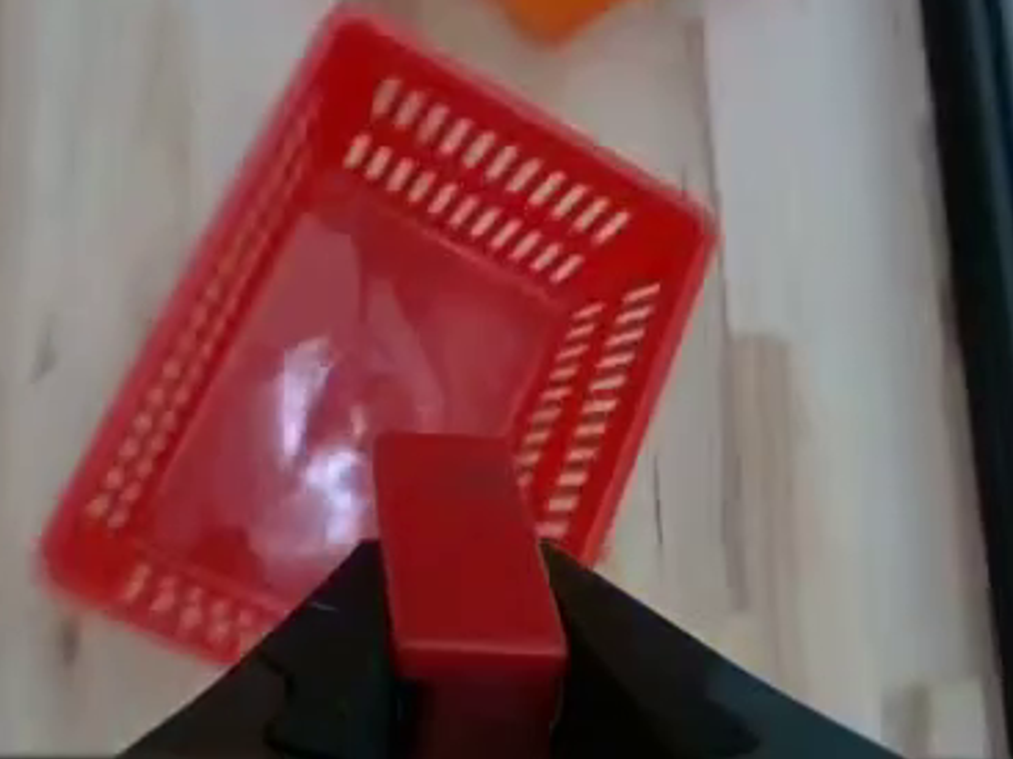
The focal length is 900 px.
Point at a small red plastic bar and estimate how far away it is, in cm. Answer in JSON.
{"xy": [478, 644], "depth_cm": 8.1}
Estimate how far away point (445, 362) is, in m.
0.27
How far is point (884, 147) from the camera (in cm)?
32.5
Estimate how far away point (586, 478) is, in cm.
22.4
